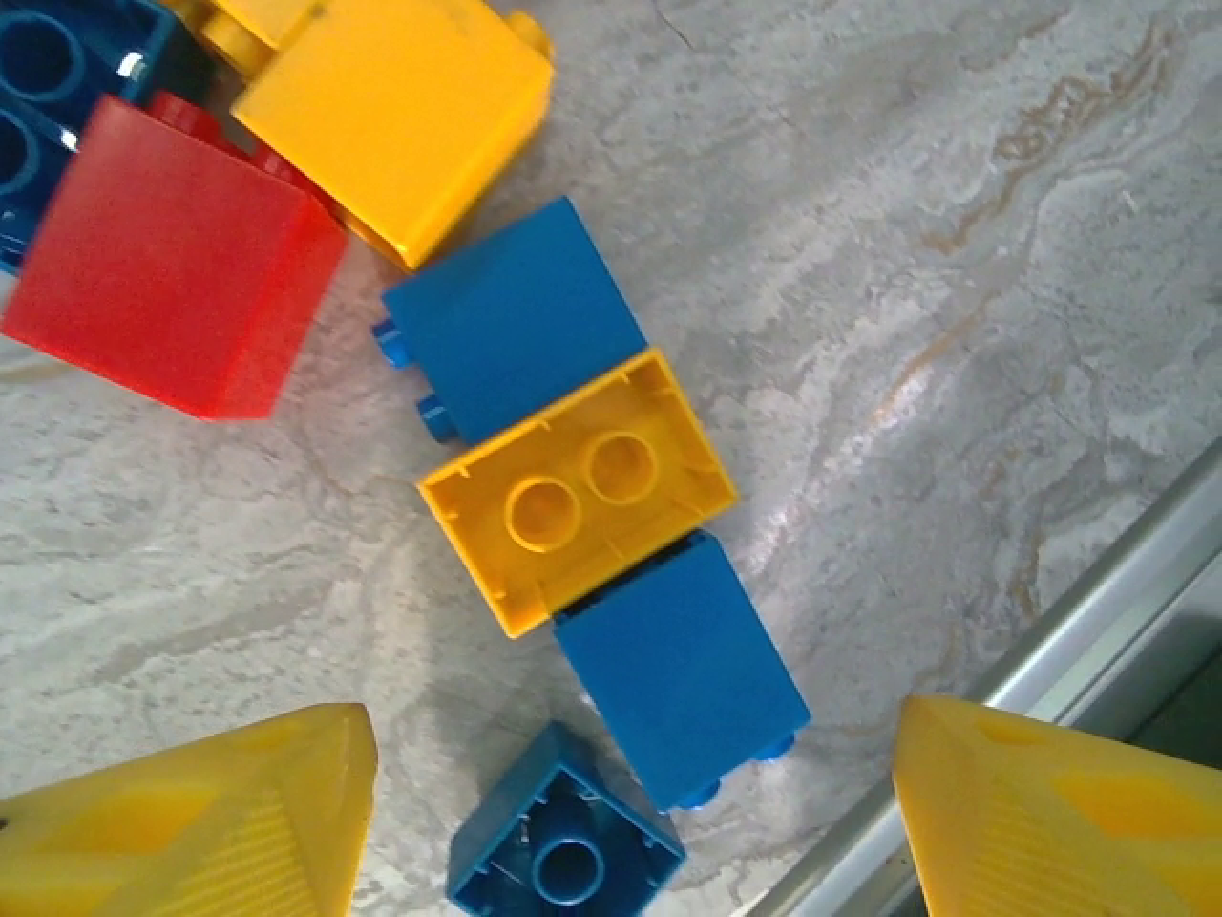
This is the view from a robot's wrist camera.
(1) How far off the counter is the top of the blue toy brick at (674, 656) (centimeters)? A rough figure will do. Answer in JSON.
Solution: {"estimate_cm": 3}
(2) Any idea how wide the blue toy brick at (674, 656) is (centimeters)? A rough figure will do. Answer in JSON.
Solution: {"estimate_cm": 3}
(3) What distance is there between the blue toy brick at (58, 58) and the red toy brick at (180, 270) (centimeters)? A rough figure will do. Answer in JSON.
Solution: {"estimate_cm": 5}
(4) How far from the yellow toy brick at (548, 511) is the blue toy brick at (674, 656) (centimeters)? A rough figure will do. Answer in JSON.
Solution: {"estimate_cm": 3}
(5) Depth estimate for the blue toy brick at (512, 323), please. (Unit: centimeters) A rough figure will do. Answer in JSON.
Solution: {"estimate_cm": 13}
